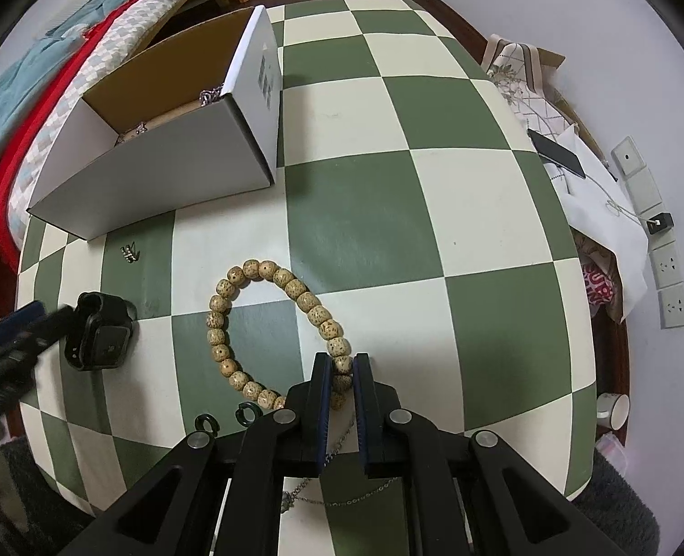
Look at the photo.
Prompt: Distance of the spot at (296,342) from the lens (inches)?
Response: 5.1 inches

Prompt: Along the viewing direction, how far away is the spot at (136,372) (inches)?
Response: 5.1 inches

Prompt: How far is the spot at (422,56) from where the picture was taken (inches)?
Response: 6.9 inches

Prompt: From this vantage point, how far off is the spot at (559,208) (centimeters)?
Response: 13.7 centimeters

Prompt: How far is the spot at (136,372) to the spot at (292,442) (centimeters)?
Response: 13.0 centimeters

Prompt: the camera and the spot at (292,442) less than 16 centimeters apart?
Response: yes

